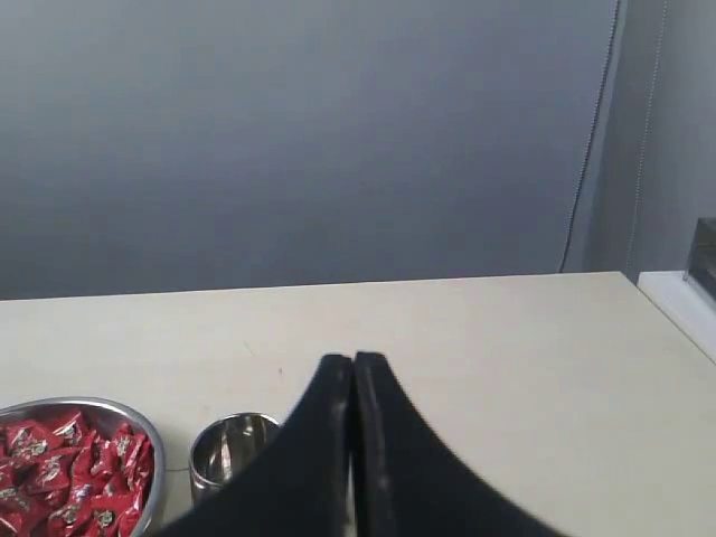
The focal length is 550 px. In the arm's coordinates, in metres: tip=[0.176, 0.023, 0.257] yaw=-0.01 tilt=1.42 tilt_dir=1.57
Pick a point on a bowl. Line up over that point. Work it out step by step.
Bowl: pixel (135, 421)
Going straight down, the gripper lands: below the picture
Gap right in the picture: about -0.195 m
Gap up in the picture: about 0.249 m
Picture right, in the arm's axes = (cos(yaw), sin(yaw)) = (cos(-0.01), sin(-0.01)) = (1.000, -0.010)
Picture up, in the arm's axes = (-sin(yaw), cos(yaw)) = (0.010, 1.000)
Move = gap right * picture right + gap up * picture up = -0.195 * (1.000, -0.010) + 0.249 * (0.010, 1.000) = (-0.193, 0.251) m
Target = tip + move = (0.176, 0.023) + (-0.193, 0.251) = (-0.017, 0.274) m
Distance to move = sqrt((-0.193)^2 + 0.251^2) = 0.317 m
Lined up to begin with (within 0.02 m)? 0.317 >= 0.02, so no
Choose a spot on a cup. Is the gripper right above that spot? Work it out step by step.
Cup: pixel (226, 451)
Going straight down, the gripper lands: below the picture
Gap right in the picture: about -0.105 m
Gap up in the picture: about 0.198 m
Picture right, in the arm's axes = (cos(yaw), sin(yaw)) = (cos(-0.01), sin(-0.01)) = (1.000, -0.010)
Picture up, in the arm's axes = (-sin(yaw), cos(yaw)) = (0.010, 1.000)
Move = gap right * picture right + gap up * picture up = -0.105 * (1.000, -0.010) + 0.198 * (0.010, 1.000) = (-0.103, 0.199) m
Target = tip + move = (0.176, 0.023) + (-0.103, 0.199) = (0.073, 0.222) m
Distance to move = sqrt((-0.103)^2 + 0.199^2) = 0.224 m
Lined up (within 0.02 m)? 0.224 >= 0.02, so no
